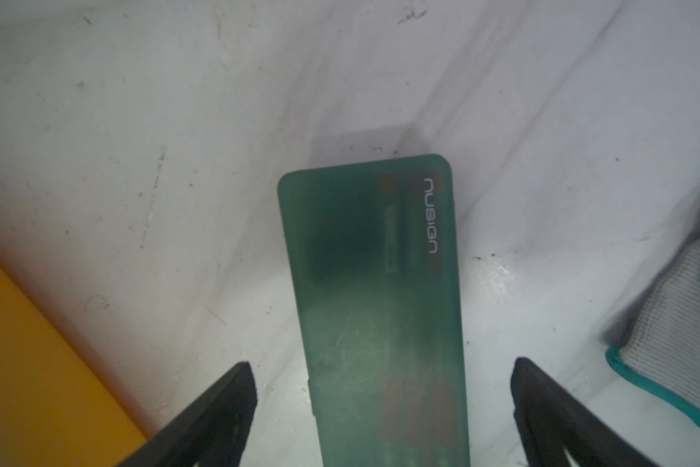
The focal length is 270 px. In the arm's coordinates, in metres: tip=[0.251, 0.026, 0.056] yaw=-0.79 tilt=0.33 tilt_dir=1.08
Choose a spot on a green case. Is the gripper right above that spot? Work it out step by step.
Green case: at (375, 277)
Where the gripper would land: (385, 342)
Offset right in the picture ≈ -0.004 m
Offset up in the picture ≈ 0.027 m
Picture right, in the arm's axes = (cos(yaw), sin(yaw)) = (cos(-0.79), sin(-0.79)) = (0.704, -0.710)
Picture up, in the arm's axes = (-sin(yaw), cos(yaw)) = (0.710, 0.704)
Move = offset right · picture right + offset up · picture up = -0.004 · (0.704, -0.710) + 0.027 · (0.710, 0.704) = (0.016, 0.022) m
Target = tip + move = (0.251, 0.026) + (0.016, 0.022) = (0.267, 0.048) m
Distance to move = √(0.016² + 0.022²) = 0.027 m
Lined up (within 0.02 m)? 0.027 ≥ 0.02, so no
